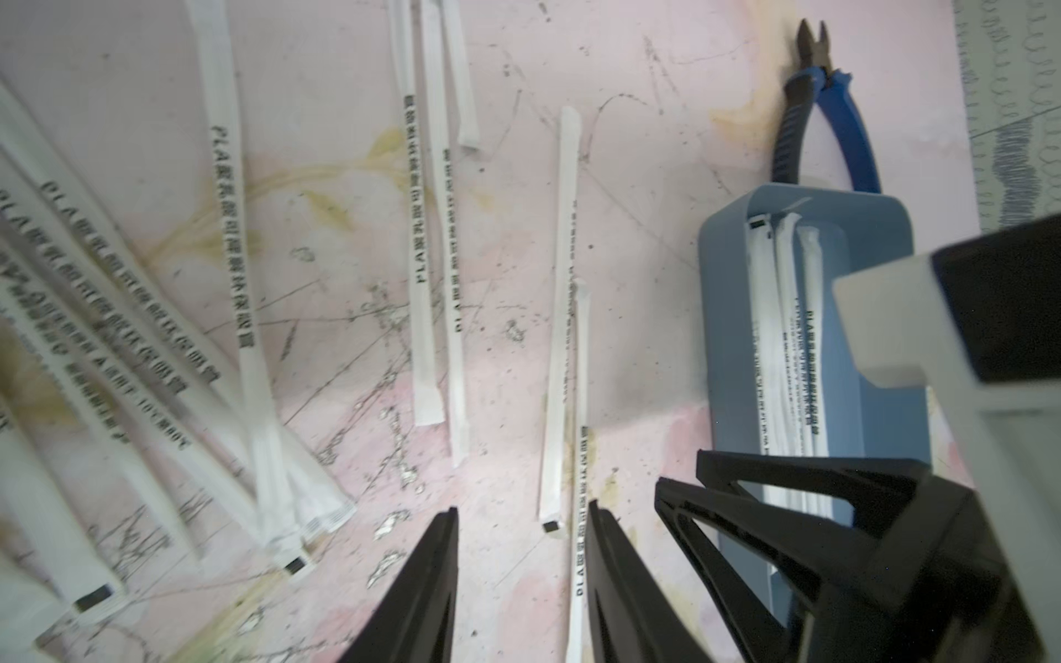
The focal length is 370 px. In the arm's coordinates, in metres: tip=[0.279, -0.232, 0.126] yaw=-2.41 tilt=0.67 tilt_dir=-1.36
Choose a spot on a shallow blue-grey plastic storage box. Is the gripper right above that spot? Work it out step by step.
Shallow blue-grey plastic storage box: pixel (875, 420)
Going straight down, the gripper lands at: (448, 447)
Gap right in the picture ≈ 0.359 m
Gap up in the picture ≈ -0.005 m (as if seen from straight overhead; perspective puts the point's pixel above the landing spot)
Picture right, in the arm's axes = (cos(yaw), sin(yaw)) = (cos(-2.41), sin(-2.41)) = (-0.744, -0.668)
Picture up, in the arm's axes = (-sin(yaw), cos(yaw)) = (0.668, -0.744)
Move = gap right * picture right + gap up * picture up = 0.359 * (-0.744, -0.668) + (-0.005) * (0.668, -0.744) = (-0.270, -0.236) m
Goal = tip + move = (0.279, -0.232) + (-0.270, -0.236) = (0.009, -0.468) m
Distance to move = sqrt((-0.270)^2 + (-0.236)^2) = 0.359 m
Lined up (within 0.02 m)? 0.359 >= 0.02, so no
